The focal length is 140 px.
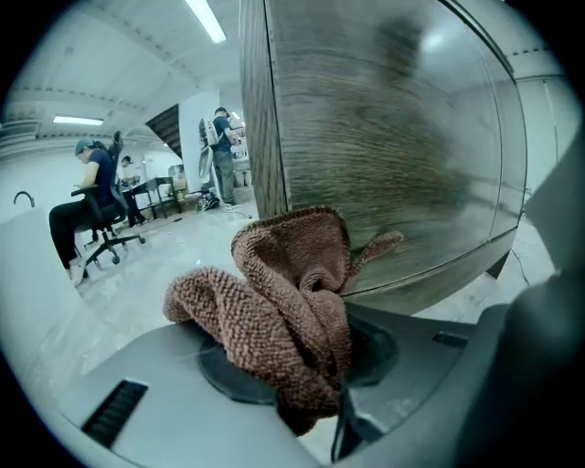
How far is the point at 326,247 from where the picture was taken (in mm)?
120

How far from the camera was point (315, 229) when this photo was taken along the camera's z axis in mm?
116

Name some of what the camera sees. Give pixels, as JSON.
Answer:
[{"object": "bunched cloth", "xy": [284, 312]}]
